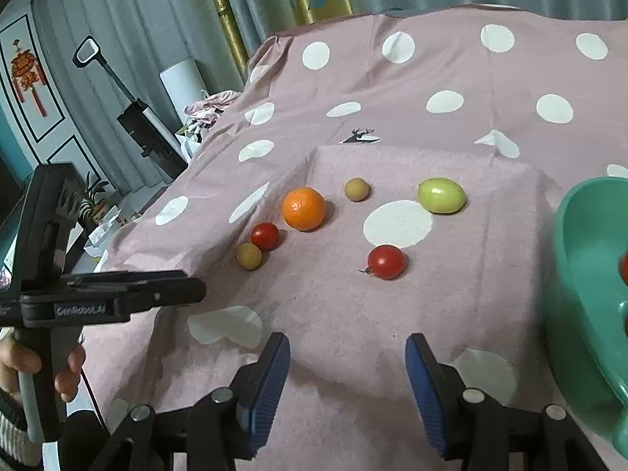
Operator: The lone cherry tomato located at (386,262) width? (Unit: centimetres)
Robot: I'd estimate 3.2 centimetres.
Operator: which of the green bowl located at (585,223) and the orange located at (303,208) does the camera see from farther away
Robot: The orange is further.
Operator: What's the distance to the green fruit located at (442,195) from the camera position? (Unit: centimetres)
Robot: 25.7 centimetres from the camera.
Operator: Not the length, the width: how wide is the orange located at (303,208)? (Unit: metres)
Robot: Looks like 0.048 metres.
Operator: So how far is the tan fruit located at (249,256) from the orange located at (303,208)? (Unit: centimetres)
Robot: About 7.3 centimetres apart.
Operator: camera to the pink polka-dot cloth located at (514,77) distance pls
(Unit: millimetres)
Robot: The camera is 374 millimetres from the pink polka-dot cloth located at (514,77).
